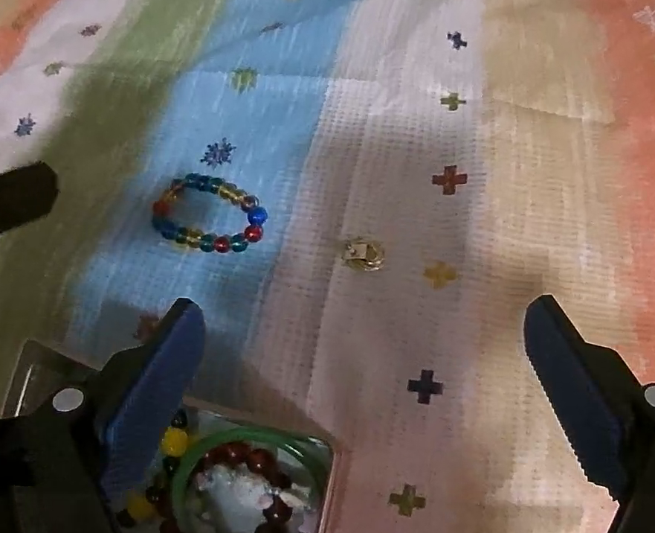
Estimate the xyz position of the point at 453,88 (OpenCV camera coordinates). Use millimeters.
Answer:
(80, -112, 268)

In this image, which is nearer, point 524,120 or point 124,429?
point 124,429

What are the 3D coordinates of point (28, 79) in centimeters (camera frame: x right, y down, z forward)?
(-27.3, -15.0, 32.0)

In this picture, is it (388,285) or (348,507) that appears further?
(388,285)

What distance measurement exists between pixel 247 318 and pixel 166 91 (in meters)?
0.179

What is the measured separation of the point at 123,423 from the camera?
7.7 centimetres

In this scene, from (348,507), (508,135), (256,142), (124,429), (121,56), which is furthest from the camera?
(121,56)

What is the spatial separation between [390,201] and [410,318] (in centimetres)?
6.6

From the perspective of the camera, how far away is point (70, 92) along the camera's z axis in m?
0.308

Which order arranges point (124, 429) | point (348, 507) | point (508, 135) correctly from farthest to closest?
point (508, 135)
point (348, 507)
point (124, 429)

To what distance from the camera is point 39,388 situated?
176 millimetres

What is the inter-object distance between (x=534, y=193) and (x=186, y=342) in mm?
206

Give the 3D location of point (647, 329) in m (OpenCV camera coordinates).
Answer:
(0.170, 0.042, 0.202)

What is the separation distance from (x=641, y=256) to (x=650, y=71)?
0.166m

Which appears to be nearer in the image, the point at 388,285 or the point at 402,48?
the point at 388,285

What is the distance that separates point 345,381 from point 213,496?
8.6 cm

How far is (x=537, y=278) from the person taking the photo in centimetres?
22.0

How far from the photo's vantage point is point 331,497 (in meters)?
0.190

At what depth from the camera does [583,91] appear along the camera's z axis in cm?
25.9

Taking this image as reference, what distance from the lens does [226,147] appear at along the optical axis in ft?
0.900

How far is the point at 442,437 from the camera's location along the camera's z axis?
19.7 centimetres

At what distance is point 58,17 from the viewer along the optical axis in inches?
13.95

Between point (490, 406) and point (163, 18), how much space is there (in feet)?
1.225
